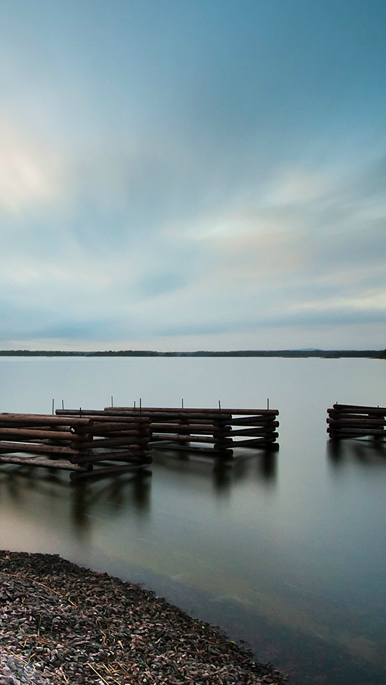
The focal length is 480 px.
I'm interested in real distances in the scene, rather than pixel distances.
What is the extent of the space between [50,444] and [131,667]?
406 inches

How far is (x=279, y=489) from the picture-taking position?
12219 millimetres

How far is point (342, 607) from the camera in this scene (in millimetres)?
5850

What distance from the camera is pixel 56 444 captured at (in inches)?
539

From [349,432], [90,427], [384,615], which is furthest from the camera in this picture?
[349,432]

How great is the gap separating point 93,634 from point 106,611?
0.54 m

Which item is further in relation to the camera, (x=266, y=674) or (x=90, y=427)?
(x=90, y=427)

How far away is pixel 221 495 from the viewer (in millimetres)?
11467

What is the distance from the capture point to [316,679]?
4418 mm

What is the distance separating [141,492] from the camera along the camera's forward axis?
11.6 m

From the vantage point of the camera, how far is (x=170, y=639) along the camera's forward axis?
4802 millimetres

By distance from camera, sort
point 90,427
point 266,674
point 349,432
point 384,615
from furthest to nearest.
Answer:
point 349,432 → point 90,427 → point 384,615 → point 266,674

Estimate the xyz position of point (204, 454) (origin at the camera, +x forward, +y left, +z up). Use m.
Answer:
(16.83, -0.40, -4.05)

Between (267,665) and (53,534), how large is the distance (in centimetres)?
526

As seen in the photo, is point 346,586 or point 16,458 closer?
point 346,586

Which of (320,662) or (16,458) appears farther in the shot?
(16,458)

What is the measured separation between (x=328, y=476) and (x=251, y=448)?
16.2ft

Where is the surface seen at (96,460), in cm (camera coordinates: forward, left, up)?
(1305, 266, -330)

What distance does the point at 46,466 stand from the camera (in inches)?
510

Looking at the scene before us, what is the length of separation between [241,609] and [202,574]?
1.14 m

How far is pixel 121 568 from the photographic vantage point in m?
7.09

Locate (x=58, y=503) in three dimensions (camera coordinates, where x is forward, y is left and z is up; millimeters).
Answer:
(10522, 3006, -3641)

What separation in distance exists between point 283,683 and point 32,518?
261 inches
